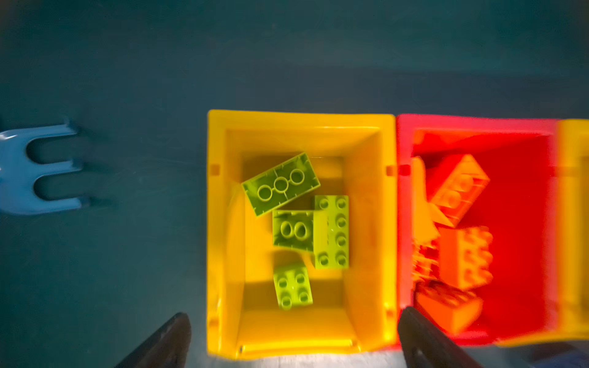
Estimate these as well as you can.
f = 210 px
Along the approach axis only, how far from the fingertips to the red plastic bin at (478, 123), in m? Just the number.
0.089
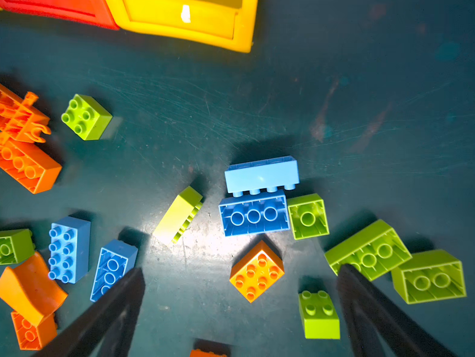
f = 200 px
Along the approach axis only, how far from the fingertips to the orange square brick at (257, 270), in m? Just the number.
0.074
